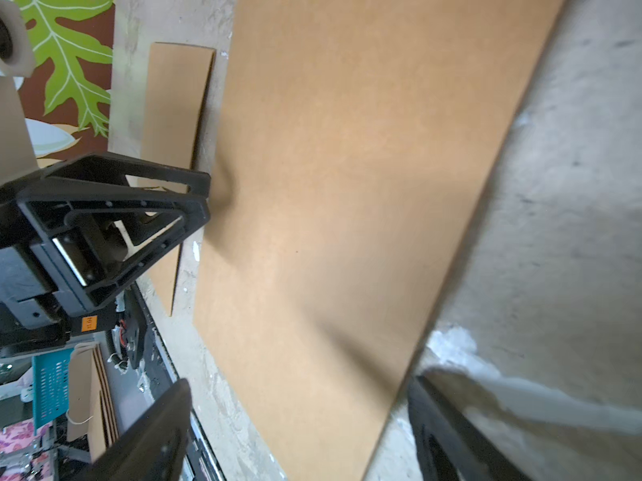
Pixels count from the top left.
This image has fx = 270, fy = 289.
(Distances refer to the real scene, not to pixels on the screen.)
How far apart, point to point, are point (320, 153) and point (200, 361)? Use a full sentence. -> In the real scene, point (320, 153) and point (200, 361) are separated by 20 cm, point to point.
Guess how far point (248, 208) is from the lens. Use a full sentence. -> The estimated depth of point (248, 208) from the camera is 17 cm.
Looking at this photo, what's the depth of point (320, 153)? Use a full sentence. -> Relative to the camera, point (320, 153) sits at a depth of 13 cm.
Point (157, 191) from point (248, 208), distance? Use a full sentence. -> The actual distance between point (157, 191) and point (248, 208) is close to 5 cm.
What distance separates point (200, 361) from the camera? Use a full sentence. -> The camera sees point (200, 361) at a depth of 23 cm.
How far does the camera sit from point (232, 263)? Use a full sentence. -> The range from the camera to point (232, 263) is 18 cm.
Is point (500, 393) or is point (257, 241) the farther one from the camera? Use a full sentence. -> Between point (500, 393) and point (257, 241), the more distant from the lens is point (257, 241).
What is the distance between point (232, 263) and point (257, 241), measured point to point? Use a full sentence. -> distance from point (232, 263) to point (257, 241) is roughly 3 cm
